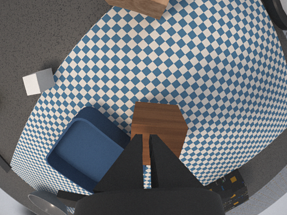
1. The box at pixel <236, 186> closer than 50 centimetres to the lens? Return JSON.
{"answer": true}
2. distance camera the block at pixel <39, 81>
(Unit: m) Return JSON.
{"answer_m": 0.134}
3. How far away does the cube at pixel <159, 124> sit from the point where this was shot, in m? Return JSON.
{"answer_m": 0.130}
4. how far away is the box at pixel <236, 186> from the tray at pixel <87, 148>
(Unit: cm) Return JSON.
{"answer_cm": 28.2}
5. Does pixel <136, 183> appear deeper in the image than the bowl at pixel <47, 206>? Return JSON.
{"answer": false}
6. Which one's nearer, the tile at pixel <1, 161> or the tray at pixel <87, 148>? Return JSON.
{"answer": "tray"}
